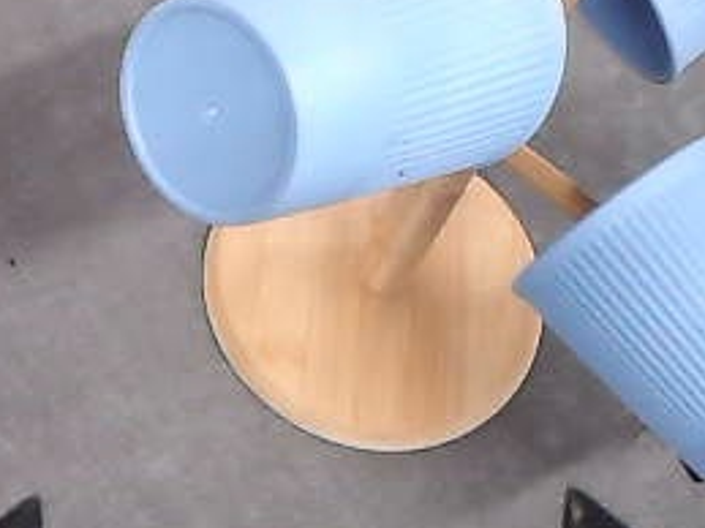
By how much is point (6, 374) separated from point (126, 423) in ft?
0.177

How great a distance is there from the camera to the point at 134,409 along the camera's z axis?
514 millimetres

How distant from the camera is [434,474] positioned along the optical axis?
0.526m

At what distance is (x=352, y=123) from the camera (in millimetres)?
293

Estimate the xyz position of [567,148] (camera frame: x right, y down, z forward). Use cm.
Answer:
(10.7, -5.8, 61.7)

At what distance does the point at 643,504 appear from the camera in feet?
1.764

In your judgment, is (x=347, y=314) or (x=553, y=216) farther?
(x=553, y=216)

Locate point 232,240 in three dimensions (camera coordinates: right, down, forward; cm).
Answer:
(-5.3, -1.0, 54.5)

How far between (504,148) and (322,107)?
8.8 centimetres

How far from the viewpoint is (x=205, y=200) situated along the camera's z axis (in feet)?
0.998

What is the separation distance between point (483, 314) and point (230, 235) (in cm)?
11.8

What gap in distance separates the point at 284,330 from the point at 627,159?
0.207 m

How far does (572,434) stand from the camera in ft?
1.792

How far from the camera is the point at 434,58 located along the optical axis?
1.001 feet

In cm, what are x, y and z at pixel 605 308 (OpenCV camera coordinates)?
(7.2, 1.3, 35.5)

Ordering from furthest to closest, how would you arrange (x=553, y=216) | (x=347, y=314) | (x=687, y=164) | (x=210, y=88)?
1. (x=553, y=216)
2. (x=347, y=314)
3. (x=687, y=164)
4. (x=210, y=88)

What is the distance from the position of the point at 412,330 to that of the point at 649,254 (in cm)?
20.7

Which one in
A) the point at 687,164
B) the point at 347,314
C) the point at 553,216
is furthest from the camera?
the point at 553,216

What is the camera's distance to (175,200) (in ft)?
1.016

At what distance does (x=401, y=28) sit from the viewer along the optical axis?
297 mm

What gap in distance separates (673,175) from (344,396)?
21.6 centimetres

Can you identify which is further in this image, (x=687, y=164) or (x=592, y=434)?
(x=592, y=434)
